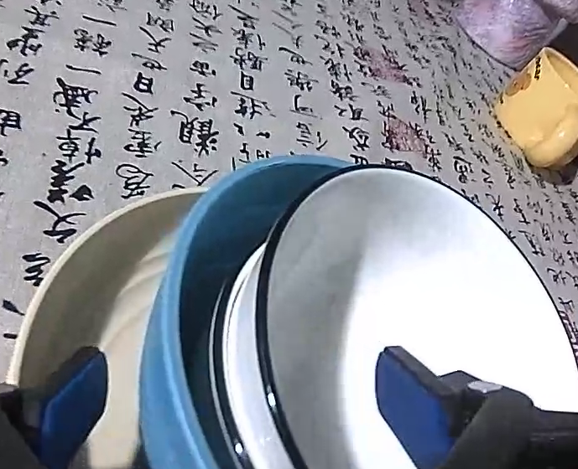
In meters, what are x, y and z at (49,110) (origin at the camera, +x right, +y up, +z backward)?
(-0.117, 0.061, -0.287)

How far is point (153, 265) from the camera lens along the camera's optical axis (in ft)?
0.757

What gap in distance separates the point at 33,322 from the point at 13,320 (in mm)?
54

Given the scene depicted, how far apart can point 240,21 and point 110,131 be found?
182mm

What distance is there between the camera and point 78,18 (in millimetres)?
341

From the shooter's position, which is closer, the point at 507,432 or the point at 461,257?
the point at 507,432

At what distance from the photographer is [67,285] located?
18.8 cm

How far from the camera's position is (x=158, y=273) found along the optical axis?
232 mm

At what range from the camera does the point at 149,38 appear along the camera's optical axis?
366 millimetres

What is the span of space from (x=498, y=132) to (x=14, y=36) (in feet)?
1.433

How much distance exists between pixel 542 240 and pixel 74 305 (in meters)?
0.392

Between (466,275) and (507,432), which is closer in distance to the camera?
(507,432)

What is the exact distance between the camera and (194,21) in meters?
0.406

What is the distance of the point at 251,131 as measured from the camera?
1.187 feet

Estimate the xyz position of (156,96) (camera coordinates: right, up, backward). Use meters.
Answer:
(-0.073, 0.076, -0.335)

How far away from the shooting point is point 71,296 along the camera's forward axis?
19.1 cm

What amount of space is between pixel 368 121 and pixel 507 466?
0.369 meters

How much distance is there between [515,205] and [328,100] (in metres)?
0.183

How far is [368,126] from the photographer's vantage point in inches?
16.85

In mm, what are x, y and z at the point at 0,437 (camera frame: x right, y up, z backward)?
(-43, -31, -83)
